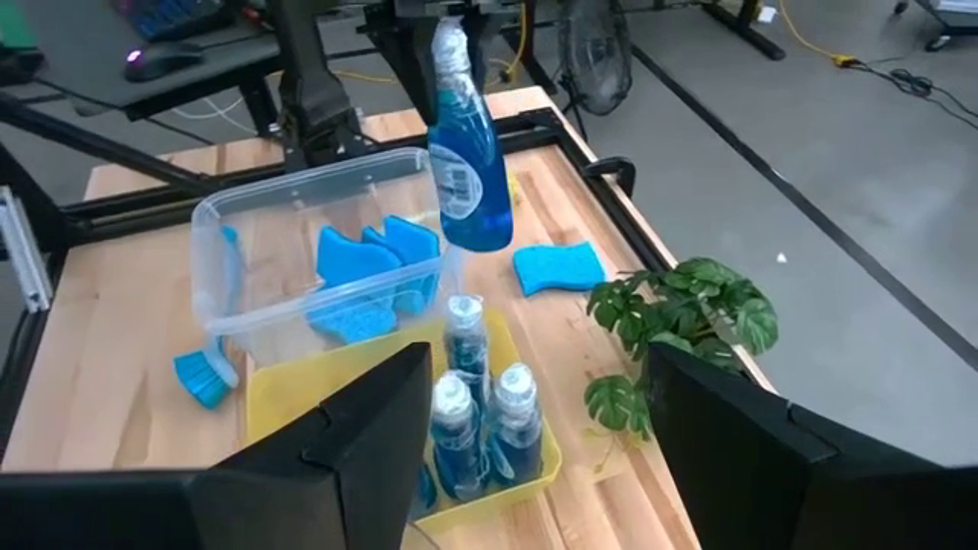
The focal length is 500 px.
> Assuming identical actual sizes, which would cover more pixels: the sponge near x=552, y=266 or the bottle near x=463, y=142?
the bottle
> Which sideways nudge to the bottle near x=463, y=142 is the risky one with the blue brush near x=205, y=368 nearby, left or right from the camera's view?
left
> Working leftmost-first in the camera view, which should be grasped before the other, the plant near x=708, y=312 or the bottle near x=463, y=142?
the bottle
> In the camera image, which way does the gripper travel when it goes straight from the blue brush near x=205, y=368 over to the sponge near x=552, y=266: right or left?
right
> Suppose the picture is mirrored left-to-right. Is the plant near x=708, y=312 then to the right or left of the sponge near x=552, y=266?
left
